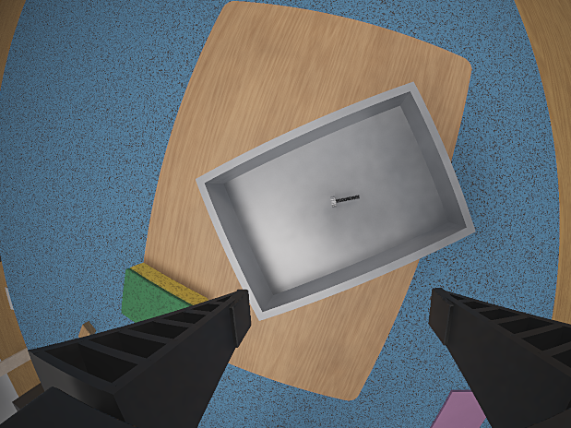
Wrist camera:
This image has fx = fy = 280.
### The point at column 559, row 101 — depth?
about 30.7 in

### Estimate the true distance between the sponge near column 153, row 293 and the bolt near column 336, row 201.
about 8.0 in

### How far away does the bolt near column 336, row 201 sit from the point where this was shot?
about 9.4 in

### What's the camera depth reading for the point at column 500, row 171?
about 8.4 in

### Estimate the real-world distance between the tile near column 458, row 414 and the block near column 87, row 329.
about 20.2 in

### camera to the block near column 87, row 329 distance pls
about 12.5 in

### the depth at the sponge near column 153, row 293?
about 10.2 in

